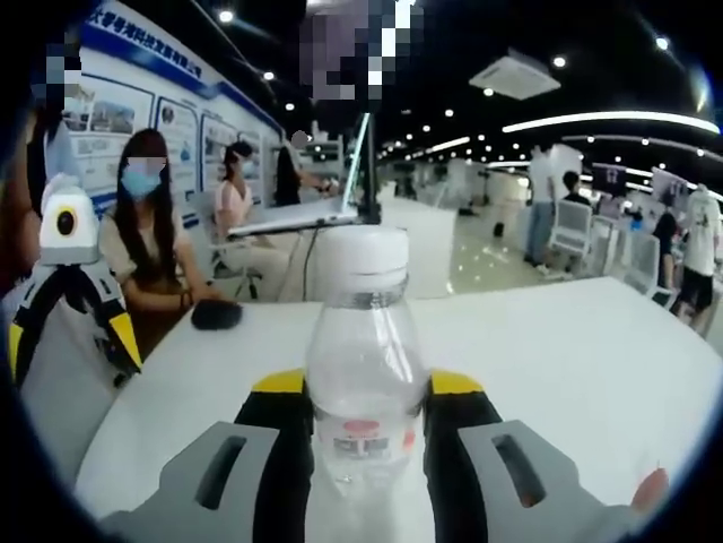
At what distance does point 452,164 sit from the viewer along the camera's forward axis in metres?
4.355

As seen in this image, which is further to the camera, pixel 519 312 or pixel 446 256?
pixel 446 256

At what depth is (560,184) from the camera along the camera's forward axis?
2213mm

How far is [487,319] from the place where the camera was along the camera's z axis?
356 mm

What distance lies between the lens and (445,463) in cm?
5.0

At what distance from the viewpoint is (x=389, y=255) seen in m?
0.077

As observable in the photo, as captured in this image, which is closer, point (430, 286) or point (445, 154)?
point (430, 286)

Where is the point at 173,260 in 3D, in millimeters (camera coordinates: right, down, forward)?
(-659, -20, 621)

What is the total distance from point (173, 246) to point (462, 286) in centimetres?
233.9

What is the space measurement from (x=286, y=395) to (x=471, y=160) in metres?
5.264

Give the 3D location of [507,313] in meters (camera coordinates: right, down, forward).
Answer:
(0.249, 0.084, 0.367)

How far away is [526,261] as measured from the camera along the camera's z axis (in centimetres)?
292.5

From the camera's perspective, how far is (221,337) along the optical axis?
30.1 centimetres

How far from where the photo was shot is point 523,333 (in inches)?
12.14

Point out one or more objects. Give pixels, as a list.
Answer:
- laptop (299,213)
- clear water bottle (364,363)

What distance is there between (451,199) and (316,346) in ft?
16.490

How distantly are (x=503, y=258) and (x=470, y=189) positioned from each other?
6.722ft

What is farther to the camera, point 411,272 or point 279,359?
point 411,272
